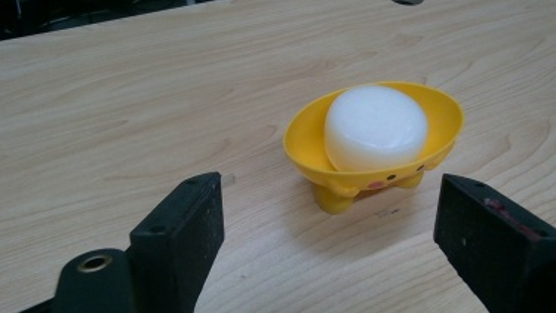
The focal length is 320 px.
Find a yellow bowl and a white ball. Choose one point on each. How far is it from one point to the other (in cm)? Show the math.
Yellow bowl: pixel (338, 186), depth ≈ 19.6 cm
White ball: pixel (375, 126), depth ≈ 19.5 cm
Difference across the image ≈ 4.2 cm
Depth difference = 19.6 - 19.5 = 0.1 cm
Total distance = √(difference across the image² + depth difference²) = √(4.2² + 0.1²) = 4.2 cm
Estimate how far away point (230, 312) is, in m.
0.192
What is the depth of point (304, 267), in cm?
21.0
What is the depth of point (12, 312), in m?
0.188
